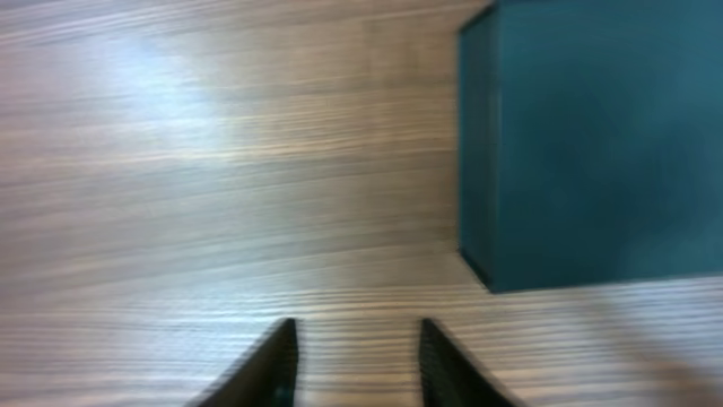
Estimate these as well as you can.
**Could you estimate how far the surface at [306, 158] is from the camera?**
The surface at [306, 158] sits about 30.1 cm away.

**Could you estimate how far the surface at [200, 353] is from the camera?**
The surface at [200, 353] sits about 34.3 cm away.

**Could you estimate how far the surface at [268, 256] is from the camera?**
The surface at [268, 256] sits about 32.1 cm away.

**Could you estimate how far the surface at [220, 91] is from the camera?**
The surface at [220, 91] sits about 28.6 cm away.

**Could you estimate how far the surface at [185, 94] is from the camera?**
The surface at [185, 94] sits about 28.6 cm away.

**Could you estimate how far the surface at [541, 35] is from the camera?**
The surface at [541, 35] sits about 20.5 cm away.

